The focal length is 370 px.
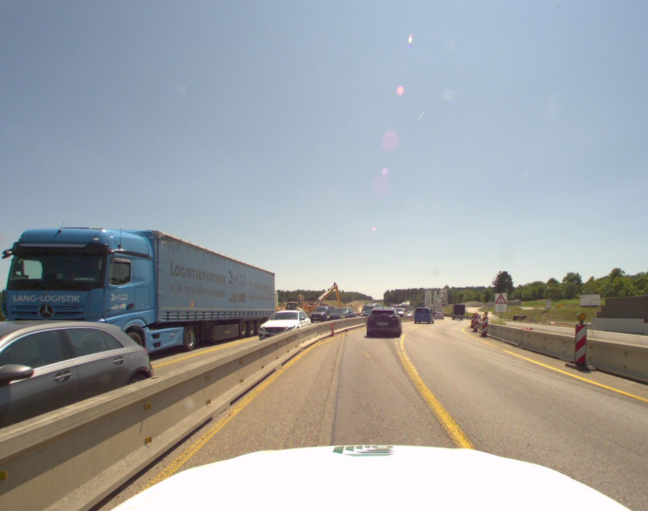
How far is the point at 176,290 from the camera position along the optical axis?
13.3 m

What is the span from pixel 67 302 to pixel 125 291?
1265 mm

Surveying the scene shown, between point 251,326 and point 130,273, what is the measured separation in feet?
35.7

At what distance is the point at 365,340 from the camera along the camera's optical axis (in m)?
16.8

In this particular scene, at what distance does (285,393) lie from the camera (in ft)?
21.2

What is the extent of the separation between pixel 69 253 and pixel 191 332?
5562 millimetres

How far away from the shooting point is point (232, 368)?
6046mm

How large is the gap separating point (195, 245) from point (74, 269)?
4342 mm

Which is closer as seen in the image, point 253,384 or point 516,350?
point 253,384

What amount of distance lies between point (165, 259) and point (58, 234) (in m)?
3.08

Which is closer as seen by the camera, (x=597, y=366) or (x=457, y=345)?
(x=597, y=366)

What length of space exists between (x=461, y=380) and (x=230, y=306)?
1280 centimetres

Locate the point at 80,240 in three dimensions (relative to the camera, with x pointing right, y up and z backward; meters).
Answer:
(-6.12, 0.30, -10.15)

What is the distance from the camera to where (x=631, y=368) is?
7.60 meters

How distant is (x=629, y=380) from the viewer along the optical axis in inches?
291

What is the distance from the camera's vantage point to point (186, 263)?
46.3ft

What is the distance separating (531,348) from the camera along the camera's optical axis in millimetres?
13197

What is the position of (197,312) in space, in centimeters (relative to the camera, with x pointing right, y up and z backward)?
(-484, -221, -1465)

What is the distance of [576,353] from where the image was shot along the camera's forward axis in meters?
9.16

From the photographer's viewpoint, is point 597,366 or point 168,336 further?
point 168,336

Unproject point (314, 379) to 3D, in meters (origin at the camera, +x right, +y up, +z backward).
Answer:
(-0.18, -2.60, -7.57)

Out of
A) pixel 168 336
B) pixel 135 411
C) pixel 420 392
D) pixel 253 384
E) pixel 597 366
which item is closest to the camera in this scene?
pixel 135 411

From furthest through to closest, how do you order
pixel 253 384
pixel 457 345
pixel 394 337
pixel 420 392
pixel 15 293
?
pixel 394 337 > pixel 457 345 > pixel 15 293 > pixel 253 384 > pixel 420 392
